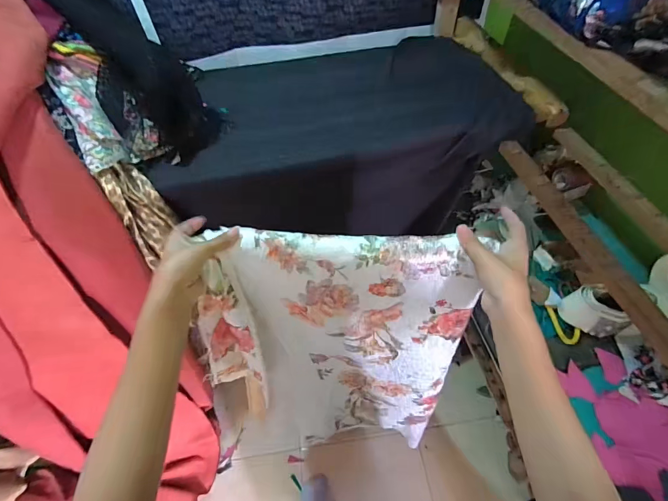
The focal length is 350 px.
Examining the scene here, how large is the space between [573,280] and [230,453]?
3.740 feet

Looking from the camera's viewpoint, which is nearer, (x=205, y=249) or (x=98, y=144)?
(x=205, y=249)

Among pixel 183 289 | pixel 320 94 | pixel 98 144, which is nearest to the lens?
pixel 183 289

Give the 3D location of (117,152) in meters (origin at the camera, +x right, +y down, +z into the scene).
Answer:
(-0.432, -0.196, 0.699)

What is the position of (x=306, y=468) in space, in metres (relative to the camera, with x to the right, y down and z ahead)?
(-0.089, 0.700, 1.129)

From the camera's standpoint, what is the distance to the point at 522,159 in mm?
740

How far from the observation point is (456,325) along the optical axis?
1.650 feet

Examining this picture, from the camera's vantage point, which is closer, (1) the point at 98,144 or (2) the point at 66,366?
(1) the point at 98,144

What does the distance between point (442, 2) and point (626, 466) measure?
3.996 feet

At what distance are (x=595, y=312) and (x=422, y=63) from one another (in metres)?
0.736

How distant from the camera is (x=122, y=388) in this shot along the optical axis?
322 millimetres

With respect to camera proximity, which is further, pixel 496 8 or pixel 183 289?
pixel 496 8

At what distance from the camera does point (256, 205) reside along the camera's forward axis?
897mm

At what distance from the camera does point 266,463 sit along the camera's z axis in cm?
113.0

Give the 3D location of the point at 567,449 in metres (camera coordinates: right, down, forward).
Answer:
(0.212, 0.181, 0.318)

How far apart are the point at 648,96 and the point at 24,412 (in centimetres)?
126.8

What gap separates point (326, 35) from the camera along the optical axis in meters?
1.111

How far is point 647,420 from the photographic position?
646 millimetres

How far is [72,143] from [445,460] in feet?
4.290

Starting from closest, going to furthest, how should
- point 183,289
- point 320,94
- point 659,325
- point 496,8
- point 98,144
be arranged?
point 183,289 < point 659,325 < point 98,144 < point 320,94 < point 496,8

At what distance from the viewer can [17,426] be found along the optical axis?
75.9 centimetres

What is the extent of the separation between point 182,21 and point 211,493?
142.9cm

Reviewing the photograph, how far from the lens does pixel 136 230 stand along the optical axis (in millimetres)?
726
